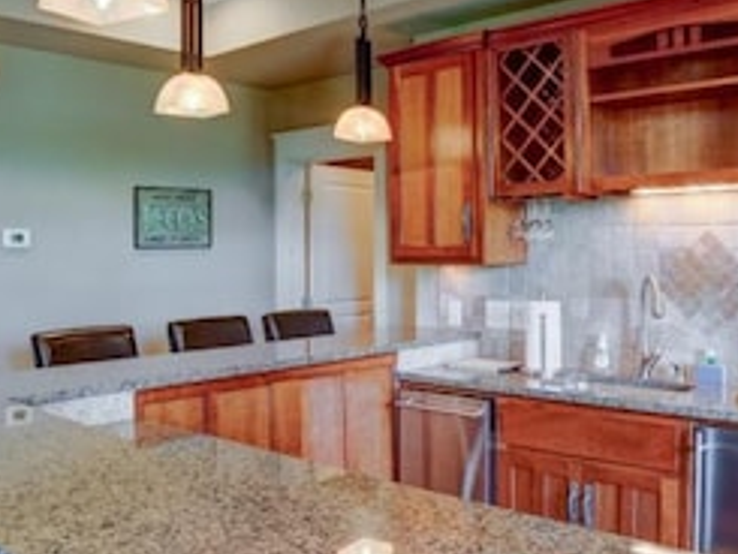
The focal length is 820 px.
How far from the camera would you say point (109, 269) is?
4.77m

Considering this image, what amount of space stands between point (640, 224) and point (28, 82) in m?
3.24

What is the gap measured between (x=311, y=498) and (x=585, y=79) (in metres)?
2.32

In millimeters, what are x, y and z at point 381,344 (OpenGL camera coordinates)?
(47, -277, -3465)

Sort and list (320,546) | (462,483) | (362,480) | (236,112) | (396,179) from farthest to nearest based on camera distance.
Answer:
(236,112) → (396,179) → (462,483) → (362,480) → (320,546)

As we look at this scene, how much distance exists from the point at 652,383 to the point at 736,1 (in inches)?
55.7

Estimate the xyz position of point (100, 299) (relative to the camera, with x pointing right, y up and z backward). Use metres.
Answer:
(-1.55, -0.12, -4.73)

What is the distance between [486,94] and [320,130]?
2.01 meters

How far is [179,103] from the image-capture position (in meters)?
2.69

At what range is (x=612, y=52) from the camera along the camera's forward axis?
3150 mm

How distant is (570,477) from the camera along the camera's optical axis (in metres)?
2.96

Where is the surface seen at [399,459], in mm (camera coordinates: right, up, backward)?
(122, -749, -3449)

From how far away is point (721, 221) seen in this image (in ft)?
10.4

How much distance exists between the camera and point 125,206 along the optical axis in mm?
4821

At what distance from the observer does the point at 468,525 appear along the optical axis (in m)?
1.33

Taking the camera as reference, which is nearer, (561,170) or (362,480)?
(362,480)

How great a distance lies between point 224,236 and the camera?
539 centimetres

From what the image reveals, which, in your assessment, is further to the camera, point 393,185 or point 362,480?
point 393,185

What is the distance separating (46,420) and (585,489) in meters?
1.81

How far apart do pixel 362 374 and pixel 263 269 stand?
246 cm

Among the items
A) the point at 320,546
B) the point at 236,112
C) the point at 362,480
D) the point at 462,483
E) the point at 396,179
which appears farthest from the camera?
the point at 236,112

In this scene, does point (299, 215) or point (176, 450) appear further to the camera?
point (299, 215)

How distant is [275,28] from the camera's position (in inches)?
164
